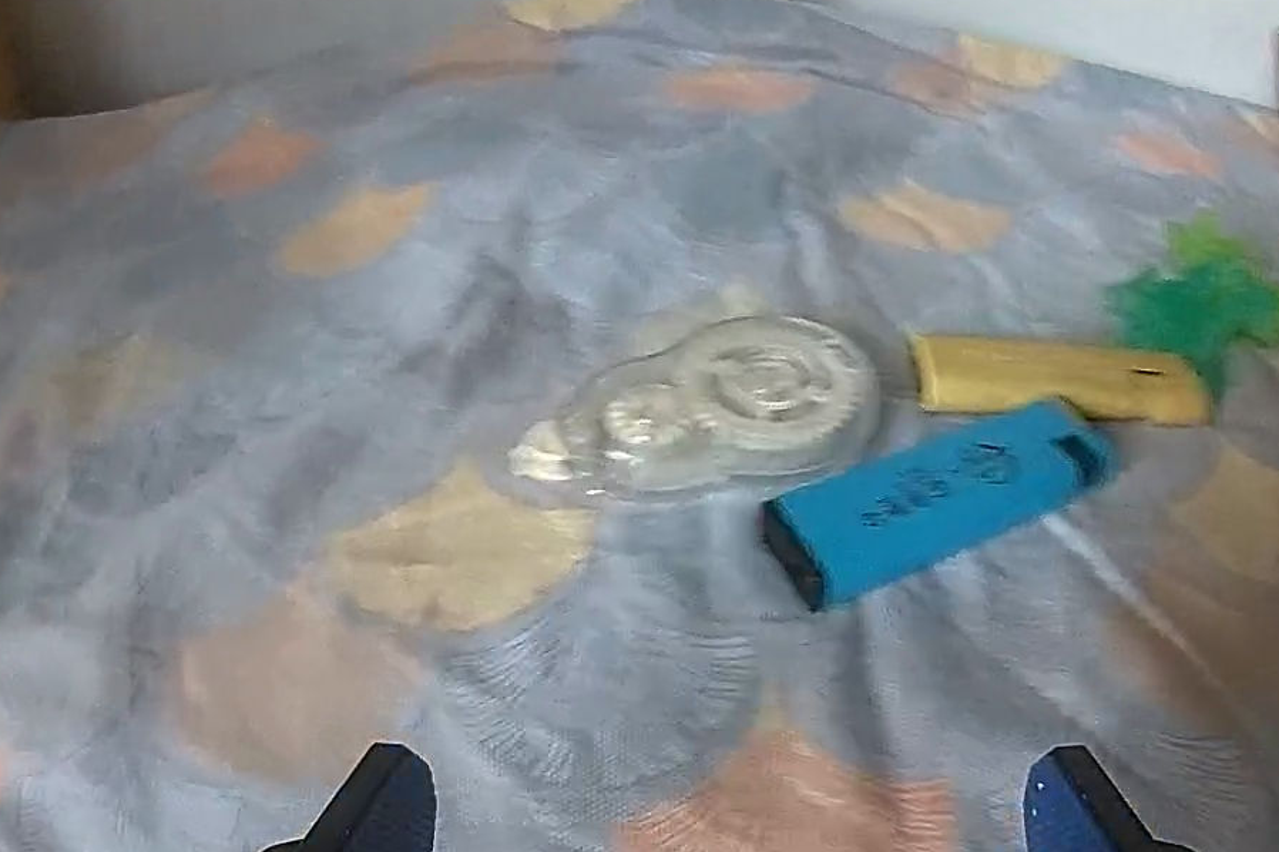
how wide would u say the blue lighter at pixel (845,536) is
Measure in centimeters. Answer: I'd say 2.4 cm.
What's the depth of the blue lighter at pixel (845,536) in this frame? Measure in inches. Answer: Roughly 6.6 in from the viewpoint.
